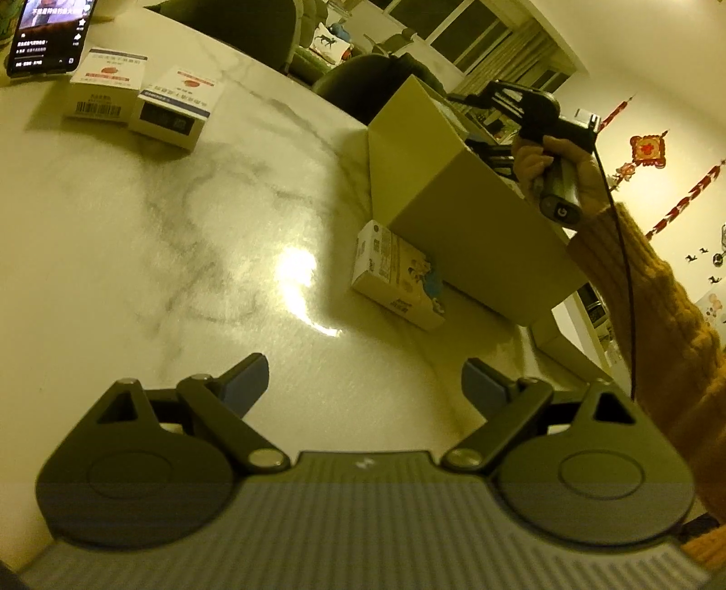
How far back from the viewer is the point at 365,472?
5.7cm

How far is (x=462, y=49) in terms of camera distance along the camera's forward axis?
363.0 centimetres

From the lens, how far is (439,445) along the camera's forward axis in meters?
0.19

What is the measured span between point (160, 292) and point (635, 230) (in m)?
0.38

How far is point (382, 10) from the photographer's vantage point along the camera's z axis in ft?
10.43

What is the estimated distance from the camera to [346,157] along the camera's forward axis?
35.9cm

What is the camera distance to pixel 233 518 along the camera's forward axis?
42 millimetres

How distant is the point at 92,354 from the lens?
9.9 centimetres

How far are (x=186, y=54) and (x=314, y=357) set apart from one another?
0.37 meters

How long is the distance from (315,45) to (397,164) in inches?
100.28

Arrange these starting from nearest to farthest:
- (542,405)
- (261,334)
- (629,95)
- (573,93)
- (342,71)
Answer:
(542,405)
(261,334)
(342,71)
(629,95)
(573,93)

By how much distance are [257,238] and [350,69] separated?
30.13 inches

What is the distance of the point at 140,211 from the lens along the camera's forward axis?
5.96 inches

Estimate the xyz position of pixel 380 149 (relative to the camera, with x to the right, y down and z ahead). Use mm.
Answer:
(14, -150, 367)

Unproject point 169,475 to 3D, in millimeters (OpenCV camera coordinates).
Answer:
(-38, 37, 48)

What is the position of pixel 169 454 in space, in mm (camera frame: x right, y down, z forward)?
(-41, 36, 54)

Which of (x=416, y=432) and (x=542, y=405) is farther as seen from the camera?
(x=416, y=432)

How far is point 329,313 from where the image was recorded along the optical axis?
202 mm

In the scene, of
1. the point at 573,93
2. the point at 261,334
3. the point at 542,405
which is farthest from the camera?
the point at 573,93

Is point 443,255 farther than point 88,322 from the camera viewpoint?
Yes

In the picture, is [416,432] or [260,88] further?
[260,88]

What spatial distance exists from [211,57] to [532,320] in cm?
50.6

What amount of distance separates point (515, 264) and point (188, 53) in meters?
0.43
